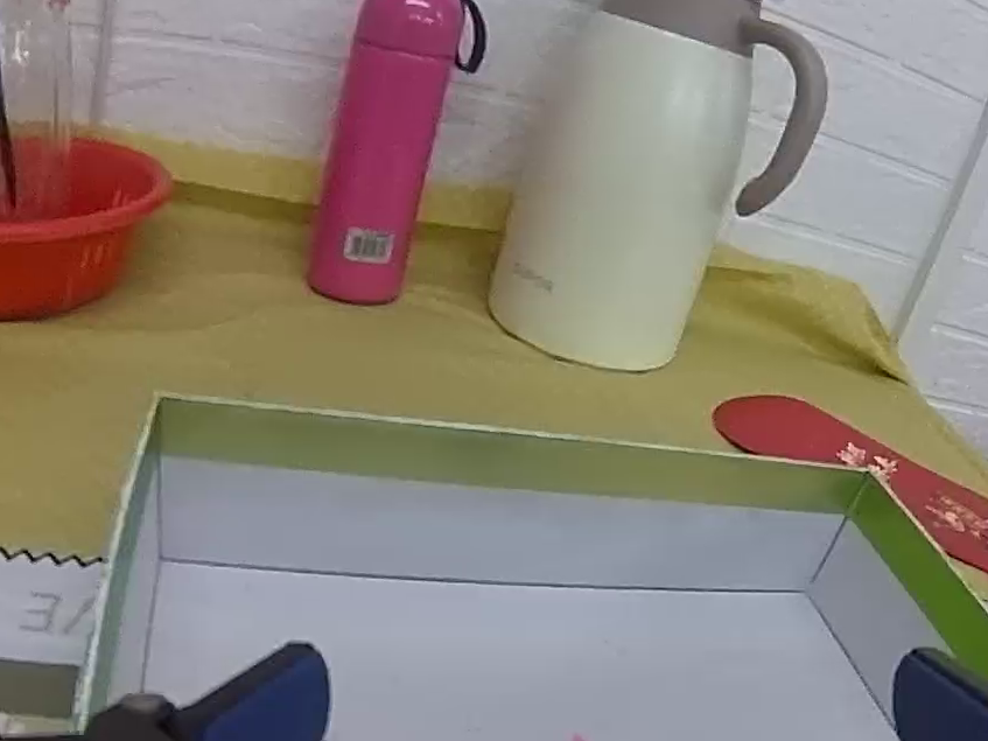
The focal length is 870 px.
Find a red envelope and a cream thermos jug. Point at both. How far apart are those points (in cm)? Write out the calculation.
Red envelope: pixel (960, 511), depth ≈ 51.3 cm
Cream thermos jug: pixel (652, 156), depth ≈ 48.3 cm
Gap in the image plane ≈ 28.4 cm
Depth gap = 51.3 − 48.3 = 3.0 cm
Total distance = √(gap in the image plane² + depth gap²) = √(28.4² + 3.0²) = 28.6 cm
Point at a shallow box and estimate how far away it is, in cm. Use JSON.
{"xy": [500, 454], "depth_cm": 29.4}
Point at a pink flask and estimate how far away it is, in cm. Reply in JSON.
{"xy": [384, 139], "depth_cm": 47.0}
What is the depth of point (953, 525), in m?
0.49
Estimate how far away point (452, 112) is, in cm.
54.6
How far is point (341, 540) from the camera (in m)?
0.29
